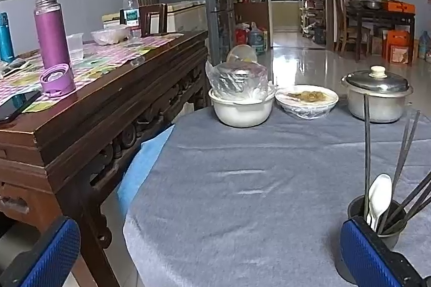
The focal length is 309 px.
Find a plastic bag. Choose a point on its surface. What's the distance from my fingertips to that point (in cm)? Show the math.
Where the fingertips would meet: at (206, 210), depth ≈ 13.1 cm
Plastic bag: at (237, 81), depth ≈ 76.9 cm
Forward = object depth − fingertip depth = 76.9 − 13.1 = 63.8 cm
Right of the fingertips ≈ 7.8 cm
Down from the fingertips ≈ -16.0 cm
Total distance = √(forward² + right² + down²) = √(63.8² + 7.8² + (-16.0)²) = 66.2 cm
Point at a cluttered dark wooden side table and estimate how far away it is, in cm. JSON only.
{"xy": [48, 128], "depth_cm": 42.7}
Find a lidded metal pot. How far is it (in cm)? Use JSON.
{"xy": [377, 95], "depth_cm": 72.2}
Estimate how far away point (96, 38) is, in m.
1.105
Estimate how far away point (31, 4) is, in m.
1.450
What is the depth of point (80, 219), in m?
0.516
